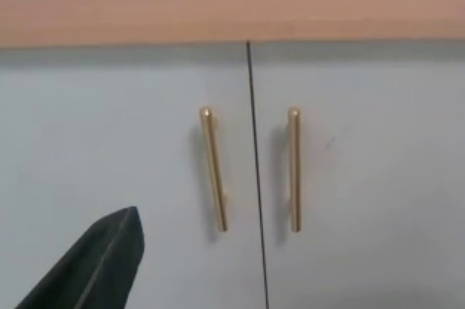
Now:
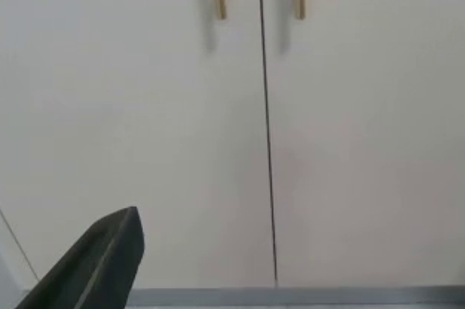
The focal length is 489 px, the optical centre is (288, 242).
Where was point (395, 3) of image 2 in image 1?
[384, 213]
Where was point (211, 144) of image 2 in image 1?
out of view
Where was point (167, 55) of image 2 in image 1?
[170, 251]
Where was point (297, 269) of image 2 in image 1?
out of view
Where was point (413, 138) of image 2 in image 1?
[403, 303]
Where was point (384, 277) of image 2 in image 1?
out of view
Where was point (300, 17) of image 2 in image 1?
[295, 230]
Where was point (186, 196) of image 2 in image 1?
out of view
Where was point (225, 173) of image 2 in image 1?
out of view
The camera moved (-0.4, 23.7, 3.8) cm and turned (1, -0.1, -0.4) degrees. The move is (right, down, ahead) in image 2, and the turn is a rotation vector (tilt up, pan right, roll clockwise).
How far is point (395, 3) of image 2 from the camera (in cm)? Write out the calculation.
Match in image 1: (384, 213)
Lens distortion: small
Without the rotation = (384, 213) rotated by (-1, 0.1, 0.4) degrees = (385, 222)
Shift in y = 222 − 3 = 219 px
Pixels from centre = 222 − 242 = -20 px
Depth = (focal length × move down − pixels from centre × move ahead) / shift = (489 × 23.7 − (-20) × 3.8) / 219 = (11589.3 − (-76)) / 219 = 11665.3 / 219 = 53.3 cm
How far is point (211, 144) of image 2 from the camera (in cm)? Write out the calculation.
Match in image 1: out of view, so can't triangulate
Estimated depth ≈ 65.1 cm
